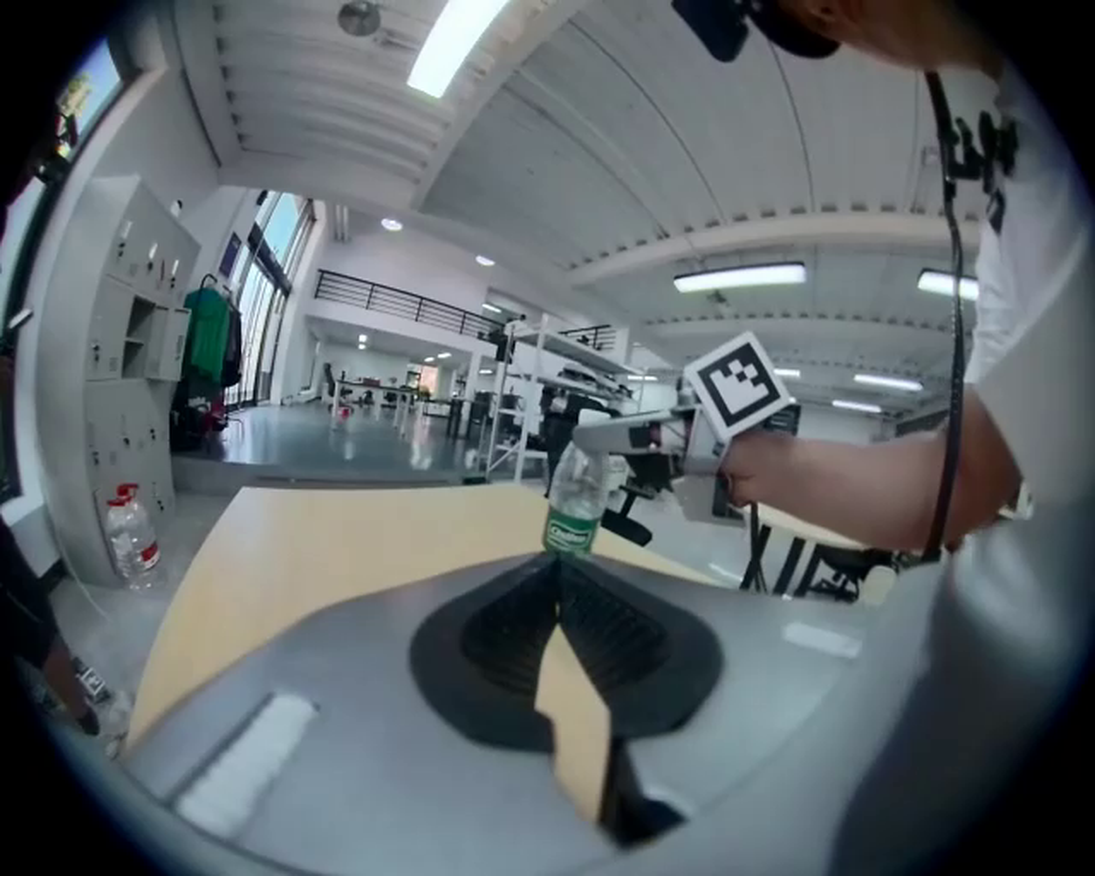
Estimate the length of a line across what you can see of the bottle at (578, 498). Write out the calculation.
Actual size: about 5.8 cm
Opposite edges: (550, 494), (604, 502)
Size in the image = sqrt((604 - 550)^2 + (502 - 494)^2) = 55 px
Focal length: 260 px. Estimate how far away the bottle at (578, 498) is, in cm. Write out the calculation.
Distance = focal length * actual size / size in the image = 260 * 5.8 / 55 = 27.4 cm
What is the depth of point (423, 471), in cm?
247.9
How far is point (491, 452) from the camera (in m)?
2.72
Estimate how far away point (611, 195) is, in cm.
155.0
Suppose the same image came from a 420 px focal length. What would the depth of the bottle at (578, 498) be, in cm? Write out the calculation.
Distance = focal length * actual size / size in the image = 420 * 5.8 / 55 = 44.3 cm
